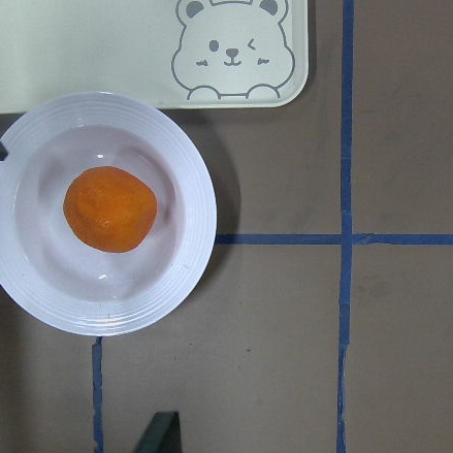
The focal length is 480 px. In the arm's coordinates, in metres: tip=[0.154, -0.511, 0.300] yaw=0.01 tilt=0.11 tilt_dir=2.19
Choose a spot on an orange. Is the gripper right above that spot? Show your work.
Orange: at (110, 205)
Spot straight below the gripper: (321, 304)
Offset right in the image ≈ -0.174 m
Offset up in the image ≈ 0.094 m
Image right, in the arm's axes = (cos(yaw), sin(yaw)) = (cos(0.01), sin(0.01)) = (1.000, 0.010)
Image up, in the arm's axes = (-sin(yaw), cos(yaw)) = (-0.010, 1.000)
Move = offset right × image right + offset up × image up = -0.174 × (1.000, 0.010) + 0.094 × (-0.010, 1.000) = (-0.175, 0.092) m
New position = tip + move = (0.154, -0.511) + (-0.175, 0.092) = (-0.021, -0.419) m
Distance to move = √((-0.175)² + 0.092²) = 0.198 m
Lined up (within 0.02 m)? 0.198 ≥ 0.02, so no
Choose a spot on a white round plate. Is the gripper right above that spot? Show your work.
White round plate: at (85, 290)
Spot straight below the gripper: (321, 304)
Offset right in the image ≈ -0.225 m
Offset up in the image ≈ 0.018 m
Image right, in the arm's axes = (cos(yaw), sin(yaw)) = (cos(0.01), sin(0.01)) = (1.000, 0.010)
Image up, in the arm's axes = (-sin(yaw), cos(yaw)) = (-0.010, 1.000)
Move = offset right × image right + offset up × image up = -0.225 × (1.000, 0.010) + 0.018 × (-0.010, 1.000) = (-0.225, 0.016) m
New position = tip + move = (0.154, -0.511) + (-0.225, 0.016) = (-0.071, -0.495) m
Distance to move = √((-0.225)² + 0.016²) = 0.226 m
Lined up (within 0.02 m)? 0.226 ≥ 0.02, so no
